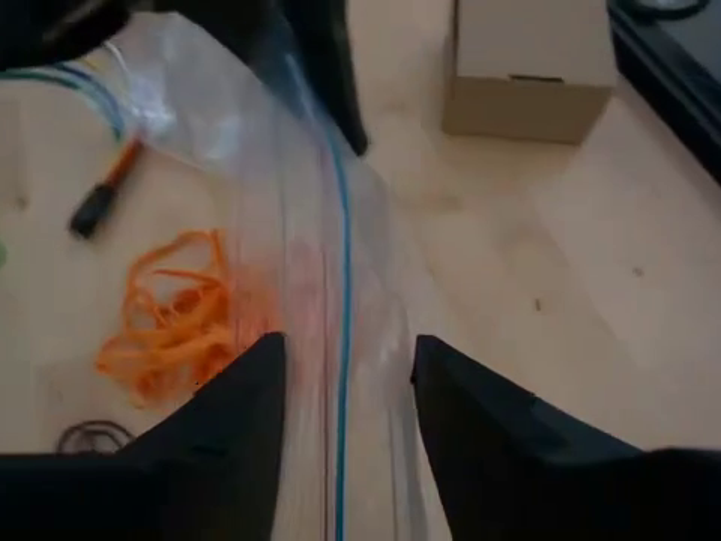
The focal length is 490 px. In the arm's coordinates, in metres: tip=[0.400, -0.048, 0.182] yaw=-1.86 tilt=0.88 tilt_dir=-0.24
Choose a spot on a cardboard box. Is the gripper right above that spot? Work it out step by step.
Cardboard box: pixel (532, 72)
Where the gripper would land: (339, 470)
Gap right in the image ~ 0.137 m
Gap up in the image ~ 0.238 m
Image right, in the arm's axes = (cos(yaw), sin(yaw)) = (cos(-1.86), sin(-1.86)) = (-0.285, -0.958)
Image up, in the arm's axes = (-sin(yaw), cos(yaw)) = (0.958, -0.285)
Move = gap right * image right + gap up * image up = 0.137 * (-0.285, -0.958) + 0.238 * (0.958, -0.285) = (0.189, -0.199) m
Goal = tip + move = (0.400, -0.048) + (0.189, -0.199) = (0.589, -0.247) m
Distance to move = sqrt(0.189**2 + (-0.199)**2) = 0.274 m
Lined up (within 0.02 m)? 0.274 >= 0.02, so no
